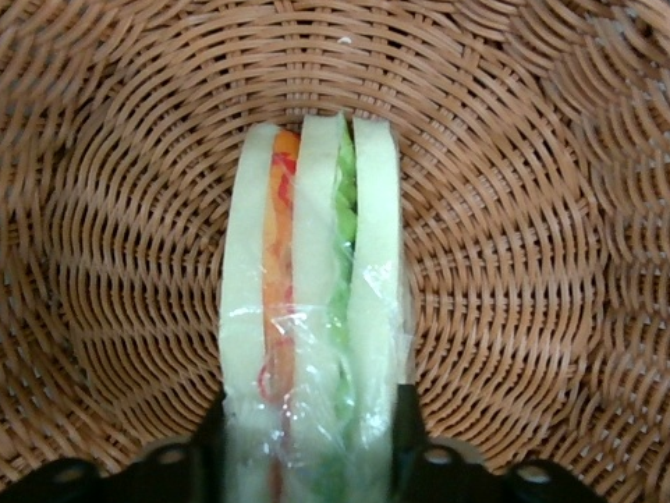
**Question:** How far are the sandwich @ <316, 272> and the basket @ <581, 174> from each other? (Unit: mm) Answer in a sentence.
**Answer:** Taking depth into account, the sandwich @ <316, 272> and the basket @ <581, 174> are 107 mm apart.

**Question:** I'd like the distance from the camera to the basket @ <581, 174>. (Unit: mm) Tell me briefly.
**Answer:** From the lens, the basket @ <581, 174> is about 184 mm away.

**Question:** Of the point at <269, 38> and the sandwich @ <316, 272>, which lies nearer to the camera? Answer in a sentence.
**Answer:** Measured from the camera, the closer of the point at <269, 38> and the sandwich @ <316, 272> is the sandwich @ <316, 272>.

